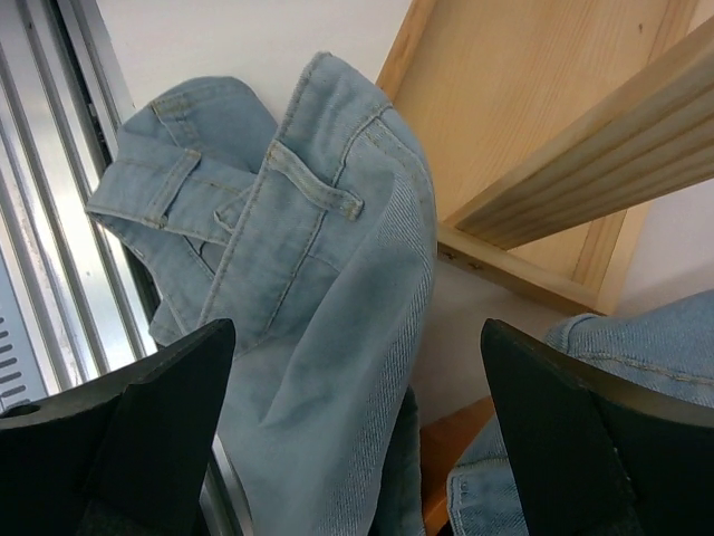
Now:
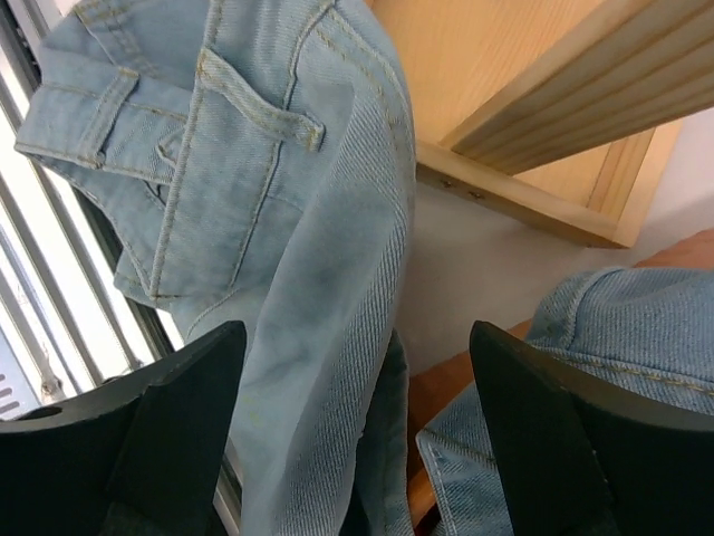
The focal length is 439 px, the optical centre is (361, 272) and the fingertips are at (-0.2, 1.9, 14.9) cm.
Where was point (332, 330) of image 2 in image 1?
[358, 368]
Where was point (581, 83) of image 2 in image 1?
[560, 176]
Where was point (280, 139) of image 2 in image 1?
[325, 209]
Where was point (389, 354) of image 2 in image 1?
[407, 394]
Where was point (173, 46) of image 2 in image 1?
[224, 134]
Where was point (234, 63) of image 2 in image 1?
[297, 152]
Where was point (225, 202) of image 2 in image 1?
[273, 259]
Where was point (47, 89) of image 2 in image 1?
[123, 164]
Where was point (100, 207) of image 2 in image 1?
[145, 263]
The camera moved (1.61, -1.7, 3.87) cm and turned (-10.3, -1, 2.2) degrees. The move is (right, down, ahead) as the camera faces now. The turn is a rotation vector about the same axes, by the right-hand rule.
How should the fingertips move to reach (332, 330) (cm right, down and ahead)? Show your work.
Same point in image 1: (358, 368)
Lens distortion: small
Corrected for the turn = (358, 368) rotated by (10.3, 1, -2.2) degrees = (368, 288)
Parallax in y = 288 - 330 = -42 px
Pixels from centre = 288 - 272 = 16 px
Depth = (focal length × move down - pixels from centre × move ahead) / parallax = (439 × (-1.7) - 16 × 3.87) / (-42) = (-746.3 - 61.92) / (-42) = -808.22 / (-42) = 19.2 cm
Right of the camera = (x - centre x) × depth / focal length = (332 - 361) × 19.2 / 439 = -1.3 cm
Down from the camera = (y - centre y) × depth / focal length = (330 - 272) × 19.2 / 439 = 2.5 cm
From the fingertips = (right, down, depth) - fingertips = (-1.3, 2.5, 19.2) - (-0.2, 1.9, 14.9) = (-1.1, 0.6, 4.3) cm
If I closed now, would that point be between the fingertips? no
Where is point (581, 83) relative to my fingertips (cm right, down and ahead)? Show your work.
Same point in image 1: (560, 176)
Lens distortion: small
Corrected for the turn = (560, 176) rotated by (10.3, 1, -2.2) degrees = (576, 79)
Parallax in x = 576 - 581 = -5 px, too small to triangulate
Estimated depth ≈ 14.6 cm
Right of the camera = (x - centre x) × depth / focal length = (581 - 361) × 14.6 / 439 = 7.3 cm
Down from the camera = (y - centre y) × depth / focal length = (83 - 272) × 14.6 / 439 = -6.3 cm
From the fingertips = (right, down, depth) - fingertips = (7.3, -6.3, 14.6) - (-0.2, 1.9, 14.9) = (7.5, -8.2, -0.3) cm
If I closed now, would that point be between the fingertips? no
